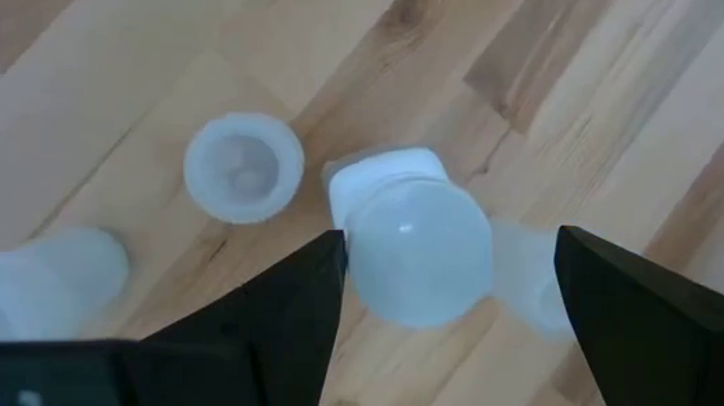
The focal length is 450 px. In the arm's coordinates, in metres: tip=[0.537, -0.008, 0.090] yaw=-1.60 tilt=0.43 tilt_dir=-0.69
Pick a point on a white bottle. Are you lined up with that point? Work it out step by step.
White bottle: at (40, 286)
Spot straight below the gripper: (441, 243)
Gap right in the picture ≈ -0.103 m
Gap up in the picture ≈ -0.013 m
Picture right, in the arm's axes = (cos(yaw), sin(yaw)) = (cos(-1.60), sin(-1.60)) = (-0.029, -1.000)
Picture up, in the arm's axes = (-sin(yaw), cos(yaw)) = (1.000, -0.029)
Move = gap right × picture right + gap up × picture up = -0.103 × (-0.029, -1.000) + (-0.013) × (1.000, -0.029) = (-0.010, 0.103) m
Goal = tip + move = (0.537, -0.008) + (-0.010, 0.103) = (0.527, 0.095) m
Distance to move = √((-0.010)² + 0.103²) = 0.103 m
Lined up (within 0.02 m)? 0.103 ≥ 0.02, so no
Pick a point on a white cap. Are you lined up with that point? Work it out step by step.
White cap: at (245, 157)
Spot straight below the gripper: (441, 243)
Gap right in the picture ≈ -0.050 m
Gap up in the picture ≈ 0.023 m
Picture right, in the arm's axes = (cos(yaw), sin(yaw)) = (cos(-1.60), sin(-1.60)) = (-0.029, -1.000)
Picture up, in the arm's axes = (-sin(yaw), cos(yaw)) = (1.000, -0.029)
Move = gap right × picture right + gap up × picture up = -0.050 × (-0.029, -1.000) + 0.023 × (1.000, -0.029) = (0.024, 0.049) m
Goal = tip + move = (0.537, -0.008) + (0.024, 0.049) = (0.561, 0.041) m
Distance to move = √(0.024² + 0.049²) = 0.055 m
Lined up (within 0.02 m)? 0.055 ≥ 0.02, so no
